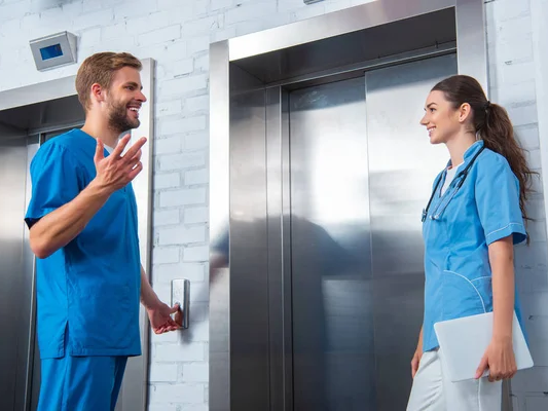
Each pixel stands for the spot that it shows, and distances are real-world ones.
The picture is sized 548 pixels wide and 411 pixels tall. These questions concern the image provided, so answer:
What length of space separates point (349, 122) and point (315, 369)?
3.62 ft

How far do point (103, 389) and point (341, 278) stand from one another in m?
1.30

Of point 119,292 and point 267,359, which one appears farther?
point 267,359

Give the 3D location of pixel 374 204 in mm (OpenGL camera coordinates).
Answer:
(427, 2, -2888)

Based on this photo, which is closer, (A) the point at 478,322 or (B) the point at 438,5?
(A) the point at 478,322

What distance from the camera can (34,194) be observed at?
6.59 feet

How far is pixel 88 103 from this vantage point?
7.66ft

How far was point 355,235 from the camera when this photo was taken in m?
2.96

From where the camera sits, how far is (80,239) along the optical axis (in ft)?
6.67

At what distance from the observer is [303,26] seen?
286 cm

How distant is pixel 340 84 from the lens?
3.13 metres

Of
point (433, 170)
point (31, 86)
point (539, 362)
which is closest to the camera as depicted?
point (539, 362)

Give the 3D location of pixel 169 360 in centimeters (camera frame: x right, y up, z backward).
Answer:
(-46, -68, -301)

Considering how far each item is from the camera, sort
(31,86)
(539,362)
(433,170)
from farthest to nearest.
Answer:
1. (31,86)
2. (433,170)
3. (539,362)

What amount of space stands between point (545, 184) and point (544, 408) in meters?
0.75

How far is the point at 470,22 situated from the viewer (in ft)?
8.12

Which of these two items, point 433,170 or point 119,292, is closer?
point 119,292

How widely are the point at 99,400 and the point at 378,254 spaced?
1.36 meters

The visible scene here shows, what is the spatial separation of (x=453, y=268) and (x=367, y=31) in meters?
1.22

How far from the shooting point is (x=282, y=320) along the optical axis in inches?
122

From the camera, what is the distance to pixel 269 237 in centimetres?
313

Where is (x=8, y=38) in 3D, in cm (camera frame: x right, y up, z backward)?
(-146, 92, -376)

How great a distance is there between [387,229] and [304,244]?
0.42 meters
